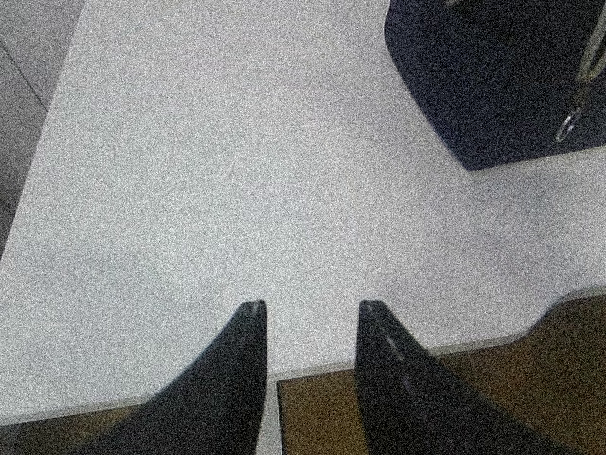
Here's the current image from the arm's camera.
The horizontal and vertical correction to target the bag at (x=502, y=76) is 14.2 cm right and 4.2 cm up.
